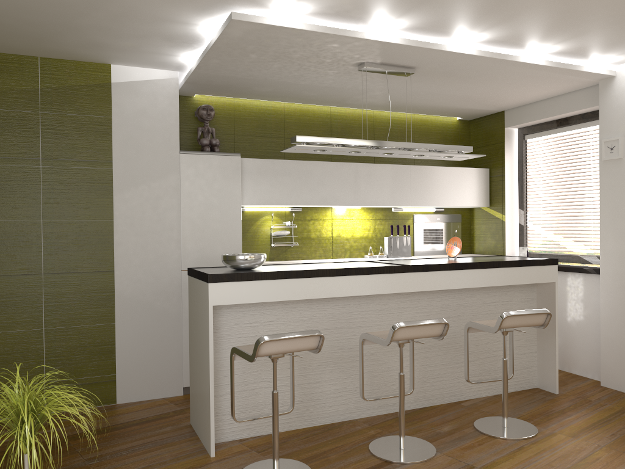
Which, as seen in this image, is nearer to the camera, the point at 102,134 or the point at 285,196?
the point at 102,134

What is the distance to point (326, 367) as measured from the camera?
3.90m

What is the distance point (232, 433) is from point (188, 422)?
503mm

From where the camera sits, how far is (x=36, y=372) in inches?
164

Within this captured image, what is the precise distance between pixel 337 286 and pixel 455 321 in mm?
1228

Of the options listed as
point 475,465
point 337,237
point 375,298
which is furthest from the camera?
point 337,237

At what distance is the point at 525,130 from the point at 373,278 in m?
3.10

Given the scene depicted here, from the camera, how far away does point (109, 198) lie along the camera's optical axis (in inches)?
172

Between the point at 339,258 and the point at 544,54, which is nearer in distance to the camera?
the point at 544,54

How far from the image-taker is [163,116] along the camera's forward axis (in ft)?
14.9

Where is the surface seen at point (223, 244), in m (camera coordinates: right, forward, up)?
(-0.78, 4.75, -0.09)

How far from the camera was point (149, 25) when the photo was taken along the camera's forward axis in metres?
3.56

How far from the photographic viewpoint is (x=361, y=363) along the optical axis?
11.5ft

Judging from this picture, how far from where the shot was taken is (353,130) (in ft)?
19.0

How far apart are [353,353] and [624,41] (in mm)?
3040

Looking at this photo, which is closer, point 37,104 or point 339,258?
point 37,104

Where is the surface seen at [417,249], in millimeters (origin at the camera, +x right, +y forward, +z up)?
(1182, 6111, -169)

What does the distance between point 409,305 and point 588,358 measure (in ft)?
6.77

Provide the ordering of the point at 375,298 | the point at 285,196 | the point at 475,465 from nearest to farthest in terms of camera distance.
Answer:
the point at 475,465
the point at 375,298
the point at 285,196

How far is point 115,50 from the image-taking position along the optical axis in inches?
159

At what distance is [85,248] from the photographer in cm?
430

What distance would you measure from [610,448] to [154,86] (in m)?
4.25

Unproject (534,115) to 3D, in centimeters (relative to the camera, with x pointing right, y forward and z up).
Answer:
(227, 553, 121)
